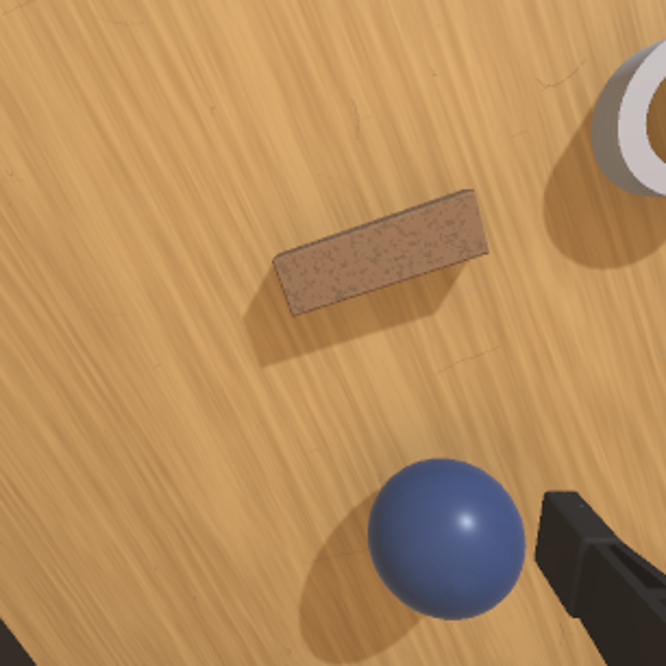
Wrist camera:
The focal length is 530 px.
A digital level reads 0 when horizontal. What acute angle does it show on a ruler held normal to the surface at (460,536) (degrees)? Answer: 54°
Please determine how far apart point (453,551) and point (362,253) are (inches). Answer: 4 inches
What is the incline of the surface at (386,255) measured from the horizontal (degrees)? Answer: 0°
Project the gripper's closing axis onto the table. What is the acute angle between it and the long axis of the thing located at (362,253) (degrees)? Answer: 19°
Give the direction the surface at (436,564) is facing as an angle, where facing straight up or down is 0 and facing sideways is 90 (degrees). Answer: 22°
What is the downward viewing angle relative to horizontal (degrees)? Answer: 75°
